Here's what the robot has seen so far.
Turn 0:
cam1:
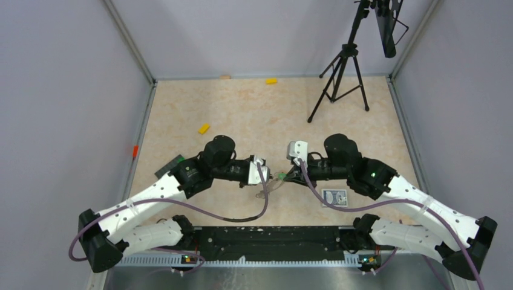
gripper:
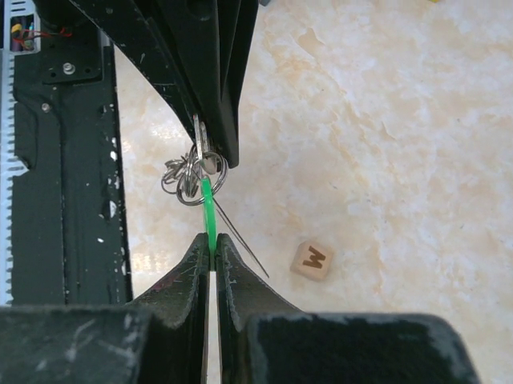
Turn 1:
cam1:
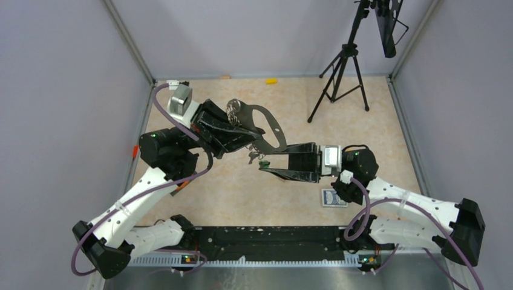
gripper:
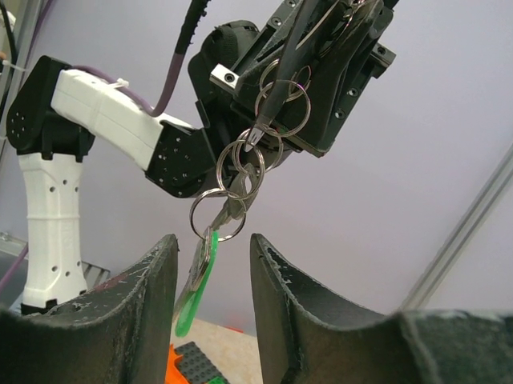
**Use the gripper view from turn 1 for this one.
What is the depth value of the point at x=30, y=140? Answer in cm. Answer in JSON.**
{"answer_cm": 39}

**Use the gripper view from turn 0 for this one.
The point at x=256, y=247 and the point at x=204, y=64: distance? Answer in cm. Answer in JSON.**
{"answer_cm": 27}

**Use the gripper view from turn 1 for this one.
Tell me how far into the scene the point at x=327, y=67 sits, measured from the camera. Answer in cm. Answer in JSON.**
{"answer_cm": 20}

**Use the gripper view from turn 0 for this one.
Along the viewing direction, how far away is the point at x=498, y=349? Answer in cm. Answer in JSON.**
{"answer_cm": 37}

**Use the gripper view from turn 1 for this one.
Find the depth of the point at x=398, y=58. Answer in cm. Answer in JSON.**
{"answer_cm": 72}

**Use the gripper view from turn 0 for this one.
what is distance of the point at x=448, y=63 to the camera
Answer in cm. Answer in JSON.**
{"answer_cm": 46}

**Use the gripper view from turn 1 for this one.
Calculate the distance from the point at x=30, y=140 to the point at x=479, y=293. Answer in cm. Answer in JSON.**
{"answer_cm": 89}

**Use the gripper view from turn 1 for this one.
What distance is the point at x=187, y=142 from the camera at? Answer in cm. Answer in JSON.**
{"answer_cm": 30}

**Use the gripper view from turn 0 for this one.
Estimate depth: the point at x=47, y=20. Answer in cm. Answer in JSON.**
{"answer_cm": 39}

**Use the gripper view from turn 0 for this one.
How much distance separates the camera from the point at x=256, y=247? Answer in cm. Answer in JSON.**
{"answer_cm": 37}

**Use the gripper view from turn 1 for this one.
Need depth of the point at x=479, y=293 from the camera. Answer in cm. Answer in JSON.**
{"answer_cm": 79}

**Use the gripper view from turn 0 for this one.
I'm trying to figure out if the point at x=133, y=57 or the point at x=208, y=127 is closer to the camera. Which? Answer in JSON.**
{"answer": "point at x=133, y=57"}

